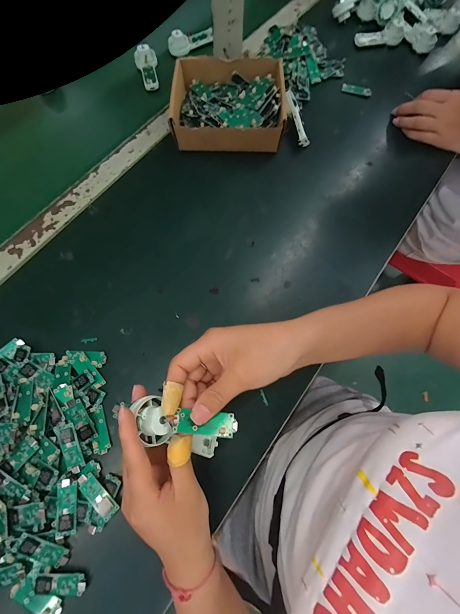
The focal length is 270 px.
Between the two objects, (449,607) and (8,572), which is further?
(8,572)

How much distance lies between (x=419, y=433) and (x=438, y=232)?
1.748ft

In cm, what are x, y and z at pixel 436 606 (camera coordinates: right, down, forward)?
(10.4, 15.1, 13.9)

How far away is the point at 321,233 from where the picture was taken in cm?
52.5

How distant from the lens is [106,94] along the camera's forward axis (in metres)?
0.534

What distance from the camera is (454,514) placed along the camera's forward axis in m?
0.156

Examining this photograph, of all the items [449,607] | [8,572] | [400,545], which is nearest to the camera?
[449,607]

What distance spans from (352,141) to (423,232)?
0.261 m

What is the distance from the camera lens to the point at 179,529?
217 millimetres

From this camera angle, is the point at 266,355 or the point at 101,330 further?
the point at 101,330

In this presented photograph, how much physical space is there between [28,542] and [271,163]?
576mm

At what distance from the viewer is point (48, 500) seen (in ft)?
0.919

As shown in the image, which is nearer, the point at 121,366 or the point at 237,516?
the point at 121,366

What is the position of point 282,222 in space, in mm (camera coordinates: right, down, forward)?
(97, -157, 510)

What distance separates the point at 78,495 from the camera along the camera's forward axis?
11.27 inches

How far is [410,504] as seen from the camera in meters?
0.171

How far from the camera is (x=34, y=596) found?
26.4cm

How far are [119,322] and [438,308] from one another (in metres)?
0.369

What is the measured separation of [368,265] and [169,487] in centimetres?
49.7

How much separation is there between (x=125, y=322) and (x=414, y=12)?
31.83 inches

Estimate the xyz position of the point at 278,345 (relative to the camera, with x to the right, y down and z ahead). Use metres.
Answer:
(0.040, 0.032, 0.227)

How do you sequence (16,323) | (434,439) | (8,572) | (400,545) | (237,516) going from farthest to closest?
(237,516) > (16,323) > (8,572) > (434,439) > (400,545)

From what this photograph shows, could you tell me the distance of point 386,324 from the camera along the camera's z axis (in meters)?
0.282
